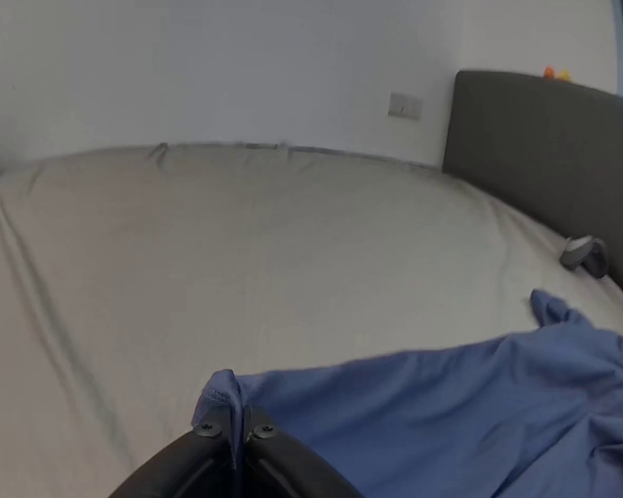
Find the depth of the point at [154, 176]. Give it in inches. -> Roughly 27.5 in
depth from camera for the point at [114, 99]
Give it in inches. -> Roughly 36.2 in
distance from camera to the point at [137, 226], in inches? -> Roughly 17.2 in
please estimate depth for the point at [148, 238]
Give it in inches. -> Roughly 16.0 in
